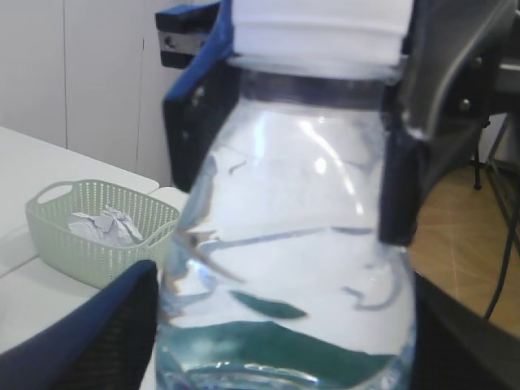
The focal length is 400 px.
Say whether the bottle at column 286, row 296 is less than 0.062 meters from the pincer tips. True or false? True
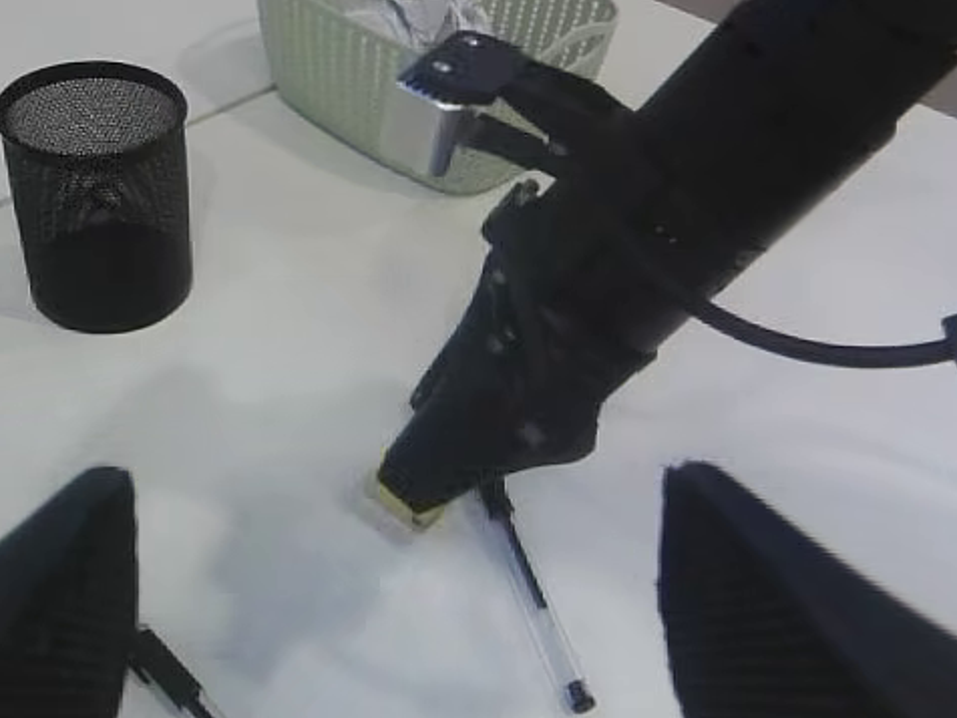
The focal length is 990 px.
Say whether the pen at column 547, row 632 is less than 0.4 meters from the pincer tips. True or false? True
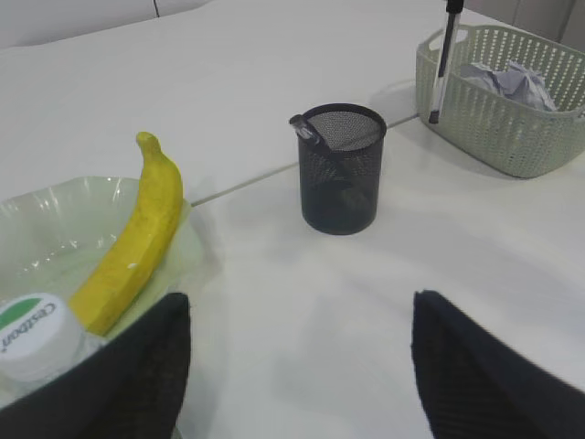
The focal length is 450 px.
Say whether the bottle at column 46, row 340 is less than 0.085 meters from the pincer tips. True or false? False
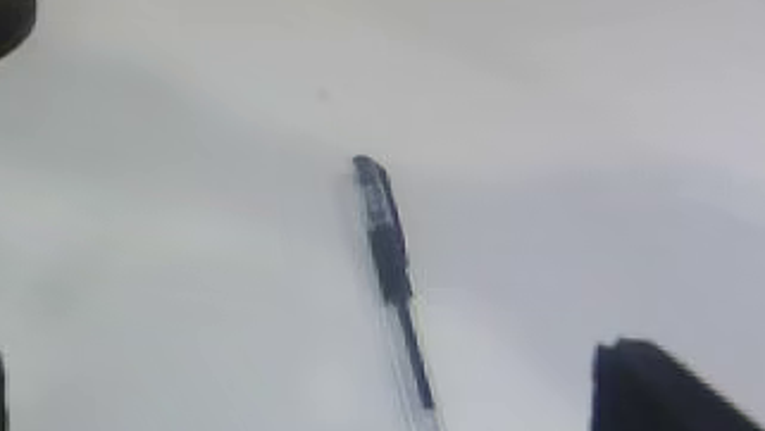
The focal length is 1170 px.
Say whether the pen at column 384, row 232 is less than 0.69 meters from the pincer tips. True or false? True
